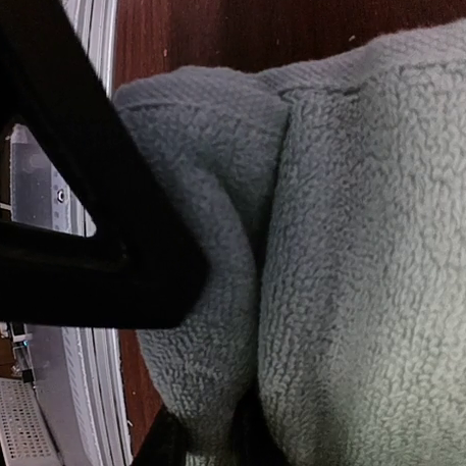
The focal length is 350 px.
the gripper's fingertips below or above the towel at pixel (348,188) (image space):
below
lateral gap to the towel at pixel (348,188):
2.4 cm right
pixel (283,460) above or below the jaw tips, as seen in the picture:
below
